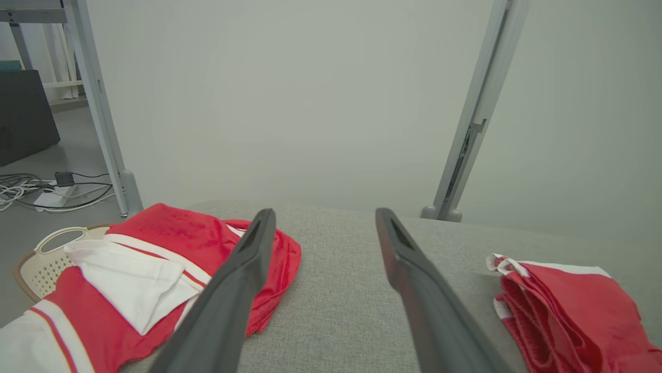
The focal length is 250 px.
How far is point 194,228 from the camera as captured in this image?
0.281 meters

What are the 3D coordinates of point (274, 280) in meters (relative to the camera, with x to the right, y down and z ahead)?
(-0.057, 0.079, 0.251)

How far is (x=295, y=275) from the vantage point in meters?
0.264

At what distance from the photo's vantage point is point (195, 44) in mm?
618

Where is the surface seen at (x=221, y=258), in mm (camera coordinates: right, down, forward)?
(-116, 60, 261)

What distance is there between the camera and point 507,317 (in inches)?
9.93

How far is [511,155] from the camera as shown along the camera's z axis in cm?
67.3

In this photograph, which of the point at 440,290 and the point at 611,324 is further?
the point at 611,324

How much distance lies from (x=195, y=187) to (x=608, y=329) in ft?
3.045

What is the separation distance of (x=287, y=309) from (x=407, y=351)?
0.378 ft

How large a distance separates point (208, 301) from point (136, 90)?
871 millimetres

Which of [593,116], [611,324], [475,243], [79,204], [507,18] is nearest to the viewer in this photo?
[611,324]

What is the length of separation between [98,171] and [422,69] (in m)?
1.626

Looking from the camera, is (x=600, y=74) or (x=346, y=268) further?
(x=600, y=74)

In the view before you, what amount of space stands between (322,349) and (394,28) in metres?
0.653

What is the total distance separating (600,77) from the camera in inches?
22.19

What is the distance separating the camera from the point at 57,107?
2146 millimetres

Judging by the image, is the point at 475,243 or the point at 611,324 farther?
the point at 475,243

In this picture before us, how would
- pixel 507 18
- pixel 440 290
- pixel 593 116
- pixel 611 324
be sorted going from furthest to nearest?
1. pixel 593 116
2. pixel 507 18
3. pixel 611 324
4. pixel 440 290

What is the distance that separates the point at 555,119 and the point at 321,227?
0.667 metres

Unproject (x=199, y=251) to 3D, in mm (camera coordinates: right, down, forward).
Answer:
(-140, 54, 265)

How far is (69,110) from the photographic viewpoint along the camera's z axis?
2.222 metres

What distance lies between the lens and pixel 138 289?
0.745 feet
